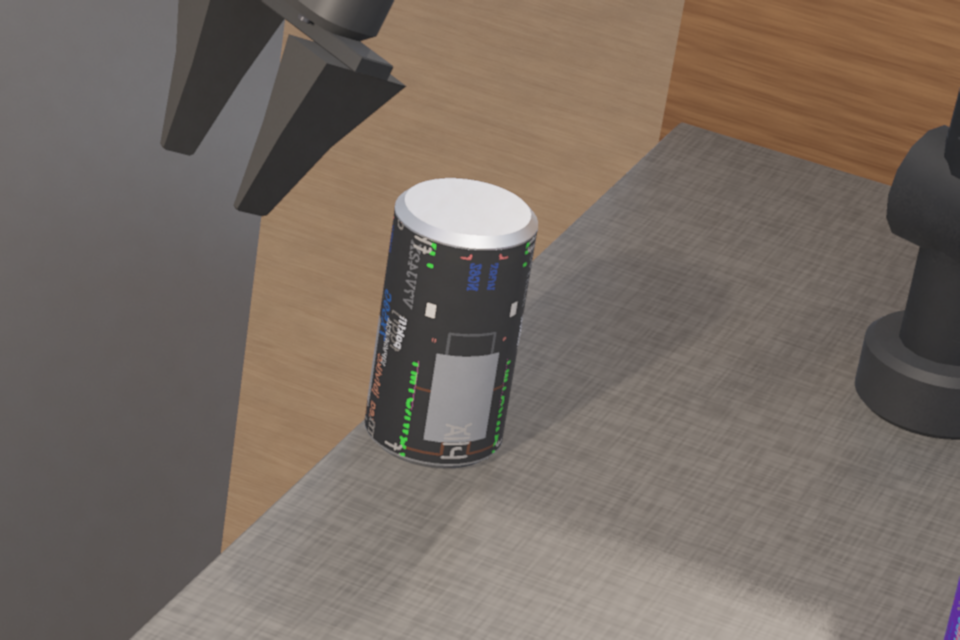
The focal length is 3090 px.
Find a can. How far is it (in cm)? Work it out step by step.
Position in the image: (450, 322)
Edge pixels: (424, 466), (472, 180)
Size in the image = sqrt((472 - 424)**2 + (466 - 180)**2) = 290 px
Real size ~ 13.4 cm
Depth = focal length * real size / size in the image = 3090 * 13.4 / 290 = 142.8 cm
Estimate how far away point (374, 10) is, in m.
1.044
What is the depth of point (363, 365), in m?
3.282
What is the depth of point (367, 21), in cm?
104.4
